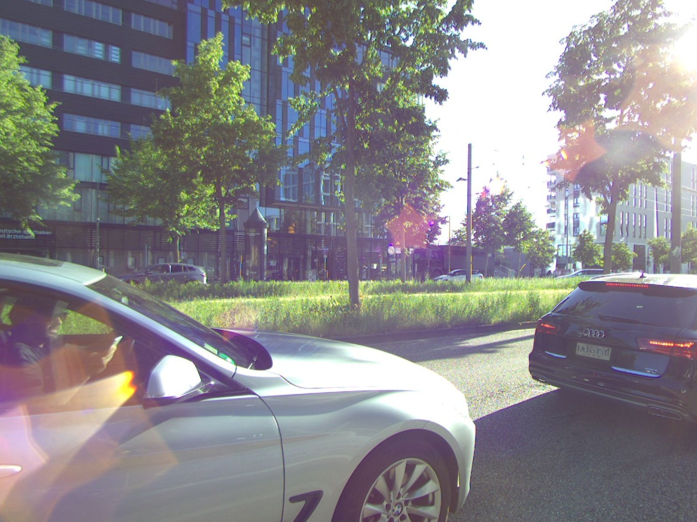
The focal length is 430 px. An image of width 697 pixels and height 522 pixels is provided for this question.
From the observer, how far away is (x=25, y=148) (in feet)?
74.3

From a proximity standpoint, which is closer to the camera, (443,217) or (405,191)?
(405,191)

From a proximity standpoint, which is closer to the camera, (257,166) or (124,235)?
(257,166)

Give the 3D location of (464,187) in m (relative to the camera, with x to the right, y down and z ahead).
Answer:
(7.25, -4.42, 26.86)

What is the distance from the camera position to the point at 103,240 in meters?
38.6

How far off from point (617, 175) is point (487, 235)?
2794 cm

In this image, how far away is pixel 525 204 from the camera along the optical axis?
28303 mm

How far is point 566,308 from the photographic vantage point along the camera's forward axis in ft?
15.4

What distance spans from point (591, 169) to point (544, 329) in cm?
1076

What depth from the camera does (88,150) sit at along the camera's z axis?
38.0 meters

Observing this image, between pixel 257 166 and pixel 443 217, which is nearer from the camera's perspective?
pixel 257 166

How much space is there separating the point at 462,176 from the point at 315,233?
24.6m

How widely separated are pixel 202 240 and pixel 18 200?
19.5 meters

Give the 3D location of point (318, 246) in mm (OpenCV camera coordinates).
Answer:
(-3483, -1622, 49189)

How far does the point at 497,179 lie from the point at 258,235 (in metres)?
26.0

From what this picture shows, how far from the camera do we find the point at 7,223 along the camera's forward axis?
35676mm

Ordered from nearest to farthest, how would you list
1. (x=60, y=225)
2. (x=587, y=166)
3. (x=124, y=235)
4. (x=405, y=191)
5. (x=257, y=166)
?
(x=587, y=166), (x=257, y=166), (x=405, y=191), (x=60, y=225), (x=124, y=235)

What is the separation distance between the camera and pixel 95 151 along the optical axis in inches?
1507

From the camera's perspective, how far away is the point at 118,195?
26.4 m

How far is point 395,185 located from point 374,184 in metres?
1.37

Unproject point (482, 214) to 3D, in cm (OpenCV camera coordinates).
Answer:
(1339, -452, 4321)

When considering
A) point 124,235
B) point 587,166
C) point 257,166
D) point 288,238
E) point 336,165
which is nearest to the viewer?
point 336,165

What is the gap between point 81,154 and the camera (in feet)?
124
